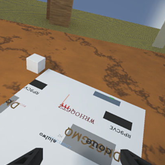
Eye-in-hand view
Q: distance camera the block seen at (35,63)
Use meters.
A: 0.281 m
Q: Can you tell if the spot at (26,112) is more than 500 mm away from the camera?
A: no
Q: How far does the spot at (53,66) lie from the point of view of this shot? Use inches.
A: 12.9 in
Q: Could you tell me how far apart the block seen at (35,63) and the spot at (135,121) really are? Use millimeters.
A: 207 mm
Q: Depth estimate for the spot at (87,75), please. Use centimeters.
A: 32.5 cm
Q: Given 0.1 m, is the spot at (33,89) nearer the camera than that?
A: no
